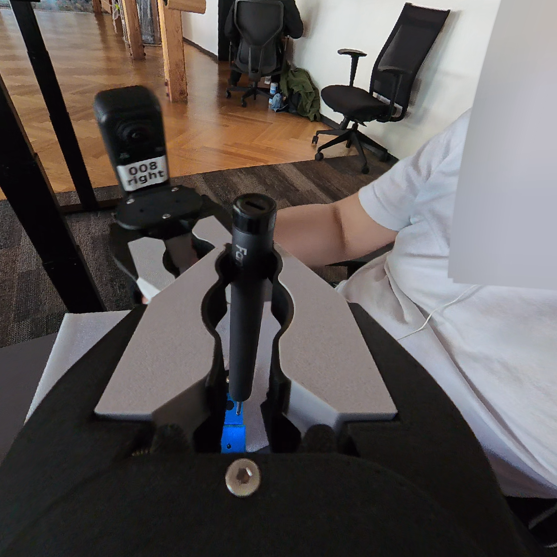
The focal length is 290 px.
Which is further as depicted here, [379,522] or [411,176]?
[411,176]

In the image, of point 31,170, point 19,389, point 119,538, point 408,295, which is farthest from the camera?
point 31,170

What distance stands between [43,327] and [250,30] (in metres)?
3.23

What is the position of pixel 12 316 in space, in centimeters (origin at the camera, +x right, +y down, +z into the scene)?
(-105.5, 15.1, 106.8)

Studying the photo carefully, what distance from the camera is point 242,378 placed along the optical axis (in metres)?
0.17

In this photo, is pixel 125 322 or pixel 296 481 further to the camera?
pixel 125 322

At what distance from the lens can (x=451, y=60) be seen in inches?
80.83

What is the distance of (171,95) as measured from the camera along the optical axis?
10.054ft

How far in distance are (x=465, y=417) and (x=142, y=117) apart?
389 millimetres

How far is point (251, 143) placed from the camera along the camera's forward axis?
8.392 ft

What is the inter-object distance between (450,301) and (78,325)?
1.346 feet

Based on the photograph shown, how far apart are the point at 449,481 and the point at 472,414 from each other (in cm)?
30.3

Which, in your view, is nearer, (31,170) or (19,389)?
(19,389)

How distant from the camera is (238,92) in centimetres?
375.8

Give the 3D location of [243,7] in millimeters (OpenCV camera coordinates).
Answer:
(-342, -2561, 2698)

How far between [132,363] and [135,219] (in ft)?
0.60

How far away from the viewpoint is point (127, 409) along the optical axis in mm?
62

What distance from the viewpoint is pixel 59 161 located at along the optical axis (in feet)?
6.32

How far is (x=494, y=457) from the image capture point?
1.016ft

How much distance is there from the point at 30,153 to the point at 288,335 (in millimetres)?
650

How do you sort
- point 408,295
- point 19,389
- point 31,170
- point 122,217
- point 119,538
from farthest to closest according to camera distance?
point 31,170 > point 408,295 > point 19,389 > point 122,217 > point 119,538

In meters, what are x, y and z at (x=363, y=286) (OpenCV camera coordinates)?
(0.117, 0.011, 0.429)

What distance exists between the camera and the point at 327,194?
81.56 inches
